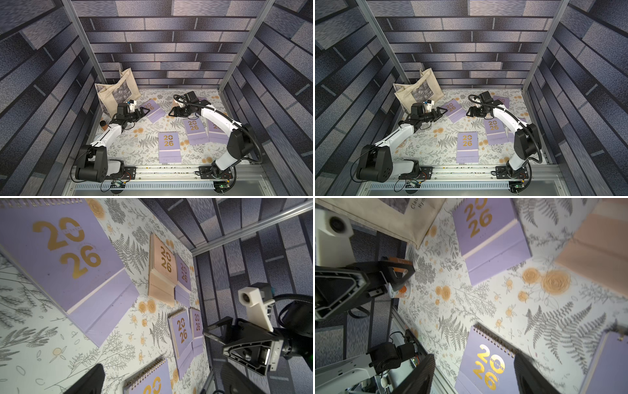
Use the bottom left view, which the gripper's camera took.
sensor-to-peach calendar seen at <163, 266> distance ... 17.0in
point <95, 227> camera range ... 9.7in
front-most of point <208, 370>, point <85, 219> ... point <85, 219>
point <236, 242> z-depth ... 28.7in
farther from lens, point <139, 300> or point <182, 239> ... point <182, 239>
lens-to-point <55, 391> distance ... 6.6in
